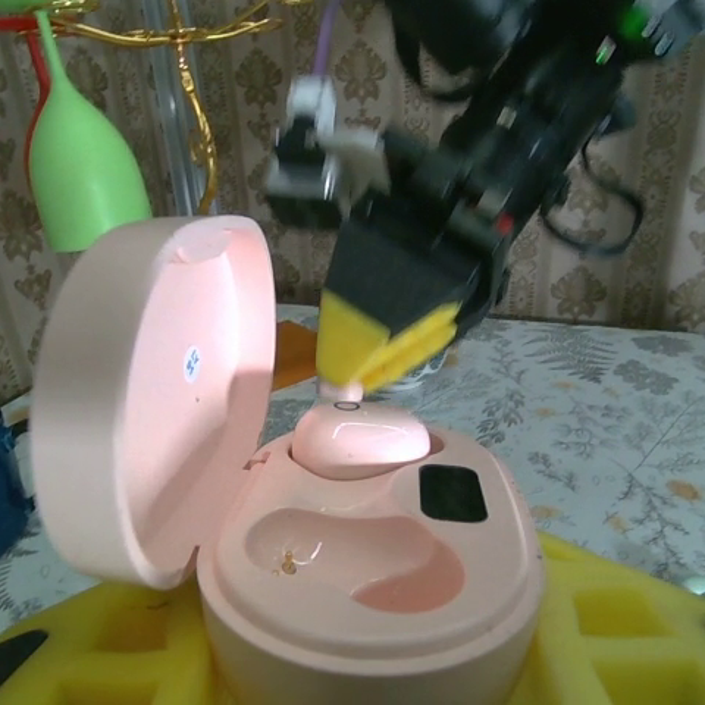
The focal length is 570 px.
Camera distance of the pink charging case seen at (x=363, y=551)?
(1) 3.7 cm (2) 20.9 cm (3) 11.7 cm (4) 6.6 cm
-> 4
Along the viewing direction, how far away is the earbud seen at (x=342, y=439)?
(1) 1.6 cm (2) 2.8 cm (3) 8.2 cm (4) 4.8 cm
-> 3
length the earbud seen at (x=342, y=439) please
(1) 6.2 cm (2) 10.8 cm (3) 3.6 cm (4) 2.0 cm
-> 4
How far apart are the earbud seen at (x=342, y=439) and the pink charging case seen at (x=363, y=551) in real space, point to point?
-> 1.9 cm
